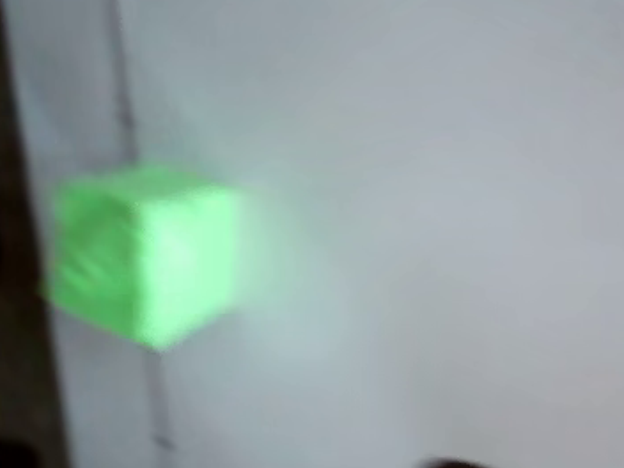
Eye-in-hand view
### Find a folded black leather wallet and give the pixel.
I can't find the folded black leather wallet in this picture.

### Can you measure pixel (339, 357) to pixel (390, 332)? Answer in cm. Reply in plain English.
Pixel (339, 357) and pixel (390, 332) sit about 1.7 cm from each other.

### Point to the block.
(148, 254)

